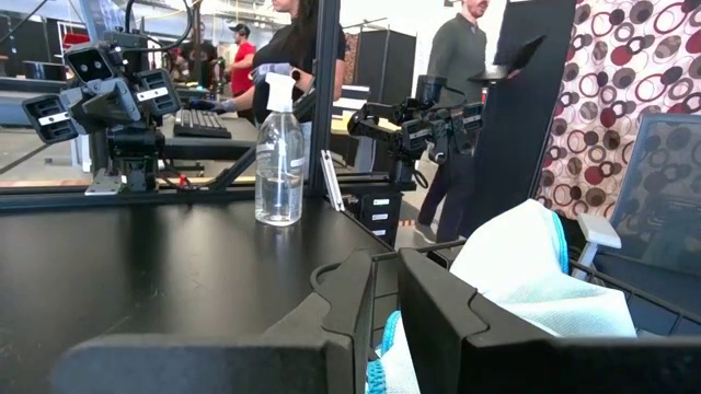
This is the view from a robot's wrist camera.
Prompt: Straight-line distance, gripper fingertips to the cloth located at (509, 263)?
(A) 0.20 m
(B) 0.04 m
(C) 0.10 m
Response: (A)

